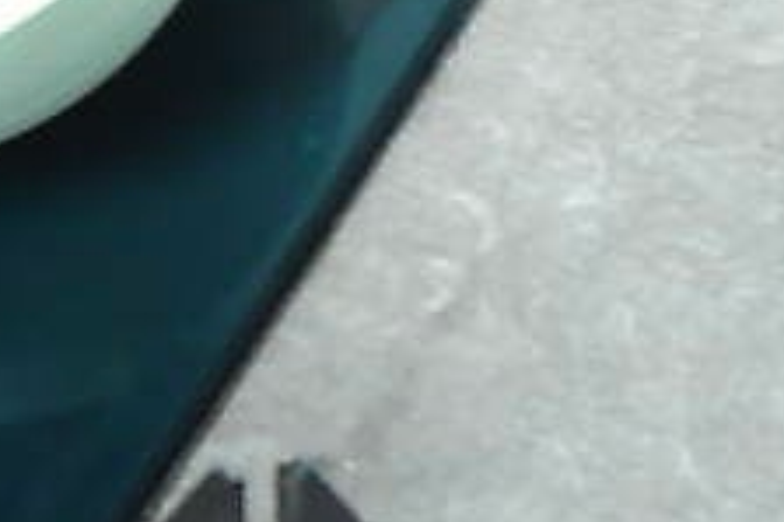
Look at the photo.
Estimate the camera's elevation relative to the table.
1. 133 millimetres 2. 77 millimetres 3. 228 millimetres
3
